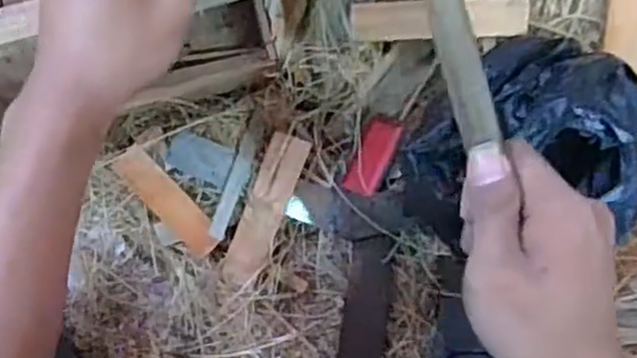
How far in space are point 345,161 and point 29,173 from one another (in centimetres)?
43.9

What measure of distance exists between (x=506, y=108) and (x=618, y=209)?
125mm

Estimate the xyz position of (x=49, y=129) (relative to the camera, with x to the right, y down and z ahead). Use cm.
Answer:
(-12.2, -2.3, 30.7)

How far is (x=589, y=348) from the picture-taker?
0.368 meters

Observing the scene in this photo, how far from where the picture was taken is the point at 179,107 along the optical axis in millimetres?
698

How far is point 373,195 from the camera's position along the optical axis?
0.702 meters

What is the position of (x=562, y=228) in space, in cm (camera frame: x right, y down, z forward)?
(11.0, 2.5, 37.3)

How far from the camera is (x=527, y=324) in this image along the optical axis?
368mm

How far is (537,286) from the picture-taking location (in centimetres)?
36.8

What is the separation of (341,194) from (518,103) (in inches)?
6.52

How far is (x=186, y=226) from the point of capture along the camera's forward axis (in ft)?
2.232

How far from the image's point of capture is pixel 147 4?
0.317 meters

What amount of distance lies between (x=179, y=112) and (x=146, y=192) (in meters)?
0.089

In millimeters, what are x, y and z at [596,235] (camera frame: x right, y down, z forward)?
(125, 29, 375)

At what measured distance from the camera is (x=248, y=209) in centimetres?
68.0

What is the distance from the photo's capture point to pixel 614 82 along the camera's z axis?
71.3 centimetres

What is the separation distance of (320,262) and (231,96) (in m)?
0.185

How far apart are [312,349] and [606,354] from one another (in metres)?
0.382
